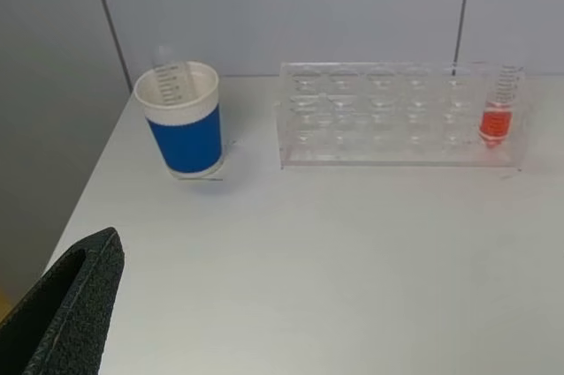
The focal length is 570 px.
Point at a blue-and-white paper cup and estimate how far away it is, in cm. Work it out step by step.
Pixel: (182, 119)
Endpoints: (147, 122), (219, 118)
Apparent span = √((219 - 147)² + (122 - 118)²) = 72 px
Real span ≈ 6.7 cm
Distance = focal length · real span / apparent span = 570 · 6.7 / 72 = 53.0 cm
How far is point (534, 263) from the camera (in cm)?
48.1
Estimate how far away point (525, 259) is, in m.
0.48
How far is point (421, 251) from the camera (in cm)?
49.8
